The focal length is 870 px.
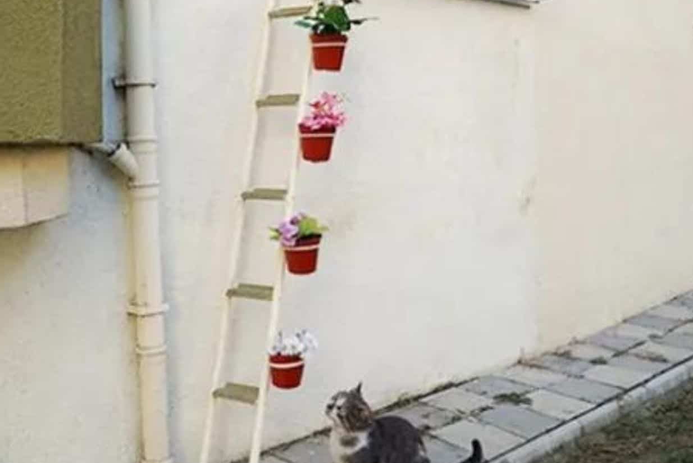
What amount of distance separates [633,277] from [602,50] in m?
1.70

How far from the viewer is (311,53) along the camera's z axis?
3.27 meters

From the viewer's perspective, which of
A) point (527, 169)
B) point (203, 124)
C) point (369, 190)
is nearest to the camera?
point (203, 124)

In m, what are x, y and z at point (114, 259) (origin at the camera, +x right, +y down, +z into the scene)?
(-0.86, 0.11, 3.23)

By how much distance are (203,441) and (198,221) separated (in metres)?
0.88

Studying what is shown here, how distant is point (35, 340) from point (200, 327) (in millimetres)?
732

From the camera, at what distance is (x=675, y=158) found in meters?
6.90

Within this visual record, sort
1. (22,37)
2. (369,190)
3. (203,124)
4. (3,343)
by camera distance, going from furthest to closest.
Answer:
(369,190) → (203,124) → (3,343) → (22,37)

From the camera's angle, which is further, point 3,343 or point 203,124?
point 203,124

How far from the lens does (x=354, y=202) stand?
13.8ft

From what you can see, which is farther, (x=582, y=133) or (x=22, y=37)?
(x=582, y=133)

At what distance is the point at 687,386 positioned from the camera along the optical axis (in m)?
5.07

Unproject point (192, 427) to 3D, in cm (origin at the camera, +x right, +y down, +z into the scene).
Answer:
(-62, 80, 355)

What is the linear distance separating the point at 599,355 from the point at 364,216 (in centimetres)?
209

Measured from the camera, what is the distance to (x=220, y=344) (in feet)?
11.6

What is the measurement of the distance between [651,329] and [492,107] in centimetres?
220

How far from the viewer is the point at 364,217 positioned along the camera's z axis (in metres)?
4.25

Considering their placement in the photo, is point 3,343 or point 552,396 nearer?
point 3,343

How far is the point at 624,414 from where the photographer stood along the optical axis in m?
4.61

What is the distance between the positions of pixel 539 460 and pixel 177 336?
177 cm

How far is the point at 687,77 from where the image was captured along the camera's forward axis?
6.97 metres

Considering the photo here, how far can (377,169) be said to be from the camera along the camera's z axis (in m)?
4.29

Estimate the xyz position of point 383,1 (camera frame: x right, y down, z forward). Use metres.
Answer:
(0.18, -1.13, 4.22)
